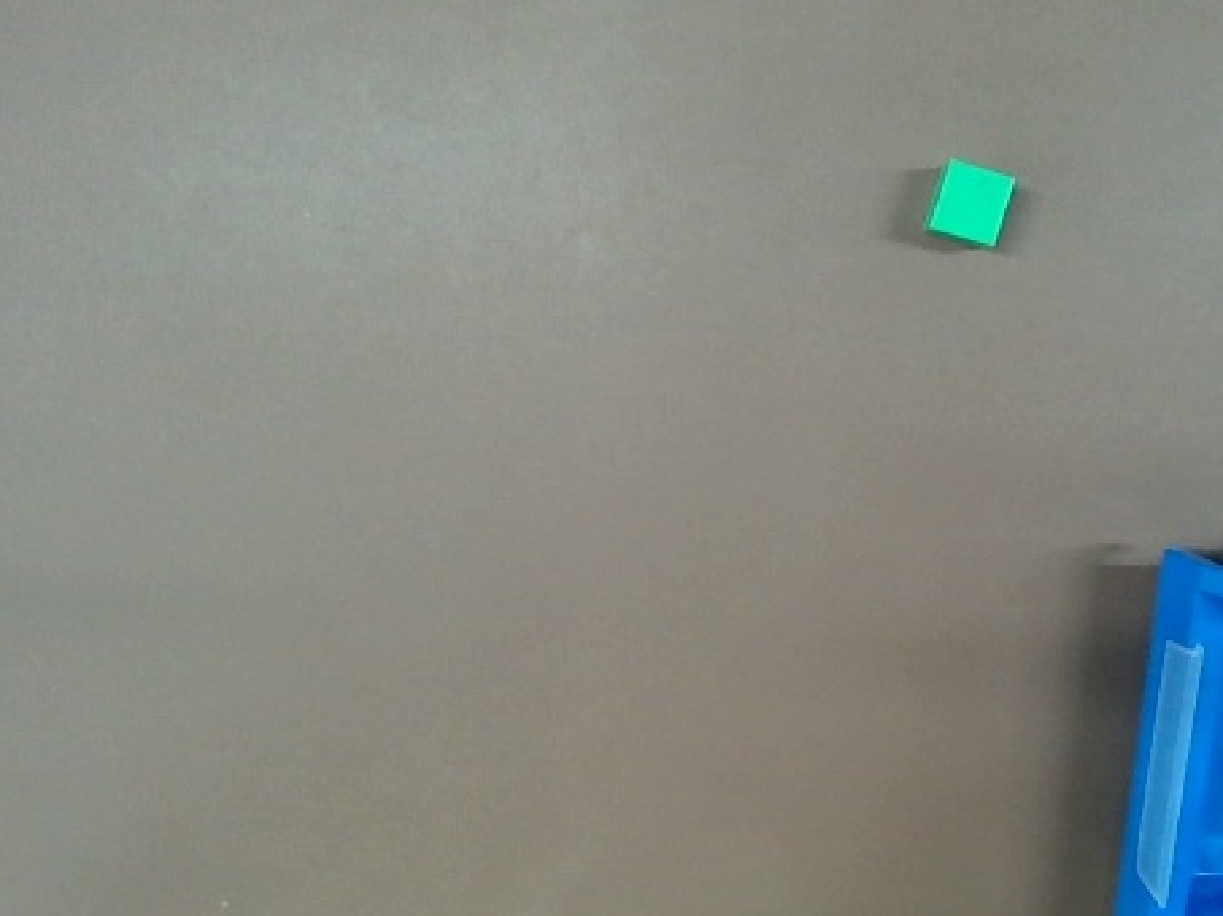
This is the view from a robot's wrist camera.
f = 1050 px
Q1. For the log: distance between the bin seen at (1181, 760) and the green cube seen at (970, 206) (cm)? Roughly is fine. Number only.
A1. 32

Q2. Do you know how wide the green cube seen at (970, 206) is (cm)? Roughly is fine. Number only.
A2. 4

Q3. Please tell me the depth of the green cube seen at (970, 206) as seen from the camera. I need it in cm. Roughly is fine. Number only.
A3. 54

